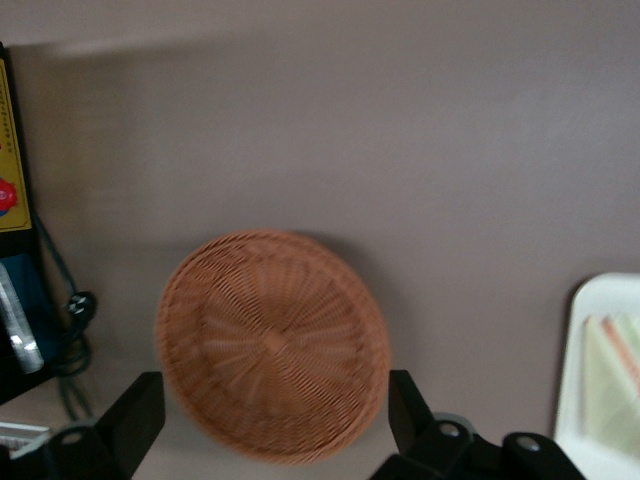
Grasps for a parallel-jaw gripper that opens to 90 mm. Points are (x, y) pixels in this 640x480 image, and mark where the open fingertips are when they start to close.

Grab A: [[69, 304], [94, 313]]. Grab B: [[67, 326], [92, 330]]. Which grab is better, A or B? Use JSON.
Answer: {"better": "A", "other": "blocked"}

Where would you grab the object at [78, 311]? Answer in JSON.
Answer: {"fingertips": [[65, 296], [99, 308]]}

